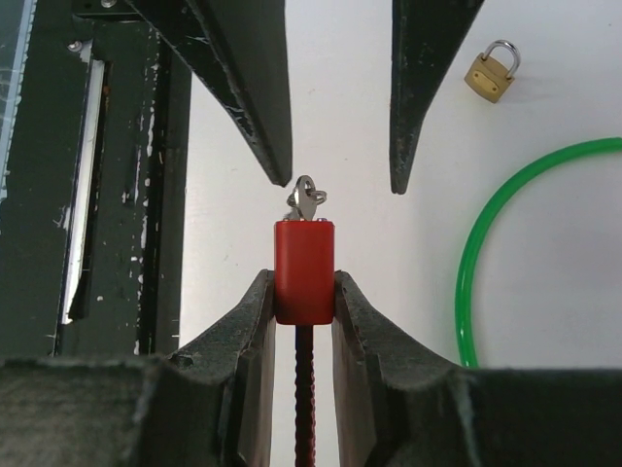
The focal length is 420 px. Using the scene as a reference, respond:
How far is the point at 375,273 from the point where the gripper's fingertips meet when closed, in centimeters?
19.1

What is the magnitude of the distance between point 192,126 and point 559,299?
33.4 centimetres

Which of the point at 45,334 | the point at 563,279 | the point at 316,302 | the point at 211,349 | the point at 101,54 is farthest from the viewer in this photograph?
the point at 101,54

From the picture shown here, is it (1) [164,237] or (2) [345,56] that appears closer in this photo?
(1) [164,237]

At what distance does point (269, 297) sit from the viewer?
0.117 meters

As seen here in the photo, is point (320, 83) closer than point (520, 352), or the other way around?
point (520, 352)

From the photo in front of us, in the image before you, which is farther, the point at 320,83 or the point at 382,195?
the point at 320,83

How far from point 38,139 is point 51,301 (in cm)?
14.0

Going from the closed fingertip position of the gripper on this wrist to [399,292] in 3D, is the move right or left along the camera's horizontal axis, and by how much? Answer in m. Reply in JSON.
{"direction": "right", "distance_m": 0.071}

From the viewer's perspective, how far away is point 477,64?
357 millimetres

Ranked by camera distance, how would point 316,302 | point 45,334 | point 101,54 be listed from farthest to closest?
1. point 101,54
2. point 45,334
3. point 316,302

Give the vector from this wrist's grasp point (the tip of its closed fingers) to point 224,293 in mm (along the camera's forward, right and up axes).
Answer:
(177, -66, -30)

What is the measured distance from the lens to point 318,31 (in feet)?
1.293

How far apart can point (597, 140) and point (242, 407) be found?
0.407m

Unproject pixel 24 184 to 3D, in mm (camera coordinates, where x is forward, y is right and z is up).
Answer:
(341, -235, 40)

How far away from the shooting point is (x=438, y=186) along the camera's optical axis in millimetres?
353

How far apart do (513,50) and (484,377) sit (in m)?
0.380

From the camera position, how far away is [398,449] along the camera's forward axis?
0.059m

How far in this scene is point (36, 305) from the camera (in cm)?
31.4

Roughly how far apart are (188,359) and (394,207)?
291mm

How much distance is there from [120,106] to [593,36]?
44.7 centimetres

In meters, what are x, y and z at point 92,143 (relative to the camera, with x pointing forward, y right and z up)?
(0.354, -0.185, 0.076)

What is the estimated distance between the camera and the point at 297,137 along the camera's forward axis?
363mm

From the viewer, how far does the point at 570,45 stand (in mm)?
396

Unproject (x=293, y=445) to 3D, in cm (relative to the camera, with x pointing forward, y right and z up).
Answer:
(29.7, -1.3, -15.1)

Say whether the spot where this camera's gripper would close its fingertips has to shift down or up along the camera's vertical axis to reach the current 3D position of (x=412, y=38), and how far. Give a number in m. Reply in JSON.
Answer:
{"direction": "up", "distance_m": 0.060}

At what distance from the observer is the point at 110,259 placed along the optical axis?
328mm
